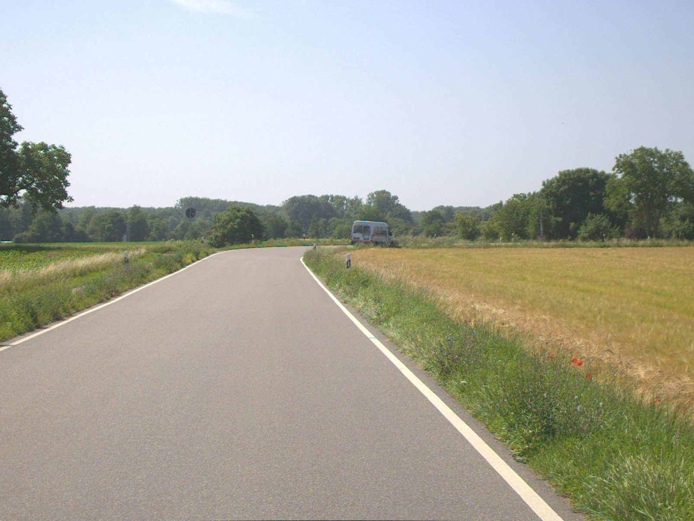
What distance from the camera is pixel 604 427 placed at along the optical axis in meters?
9.76

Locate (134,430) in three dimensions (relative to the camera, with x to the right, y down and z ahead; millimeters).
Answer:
(-1671, 1330, 11683)

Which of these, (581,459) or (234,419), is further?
(234,419)

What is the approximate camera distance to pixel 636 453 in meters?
8.70

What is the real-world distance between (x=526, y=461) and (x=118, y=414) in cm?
406

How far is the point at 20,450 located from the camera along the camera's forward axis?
35.1ft

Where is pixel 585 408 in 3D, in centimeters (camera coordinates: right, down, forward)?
(152, 93, 948)

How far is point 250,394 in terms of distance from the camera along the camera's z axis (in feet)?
47.2

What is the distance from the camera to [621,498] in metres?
8.04

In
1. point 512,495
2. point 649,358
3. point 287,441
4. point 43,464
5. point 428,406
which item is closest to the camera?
point 512,495

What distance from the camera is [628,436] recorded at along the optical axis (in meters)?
9.55

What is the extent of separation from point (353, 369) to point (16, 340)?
6.84 meters

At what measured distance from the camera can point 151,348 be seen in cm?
2045

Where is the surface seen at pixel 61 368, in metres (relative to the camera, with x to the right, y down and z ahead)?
(-3.38, 1.27, 17.57)

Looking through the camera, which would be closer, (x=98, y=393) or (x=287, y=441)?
(x=287, y=441)

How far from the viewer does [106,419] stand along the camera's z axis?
12415mm

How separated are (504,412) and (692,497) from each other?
5.14 metres

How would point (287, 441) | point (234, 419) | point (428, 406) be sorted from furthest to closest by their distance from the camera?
point (428, 406) > point (234, 419) > point (287, 441)

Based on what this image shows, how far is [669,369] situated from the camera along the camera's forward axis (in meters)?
17.3

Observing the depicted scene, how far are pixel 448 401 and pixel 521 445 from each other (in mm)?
3008

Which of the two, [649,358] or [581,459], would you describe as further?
[649,358]

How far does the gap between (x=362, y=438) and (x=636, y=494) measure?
3760 millimetres

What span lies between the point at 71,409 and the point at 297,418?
2.14 m
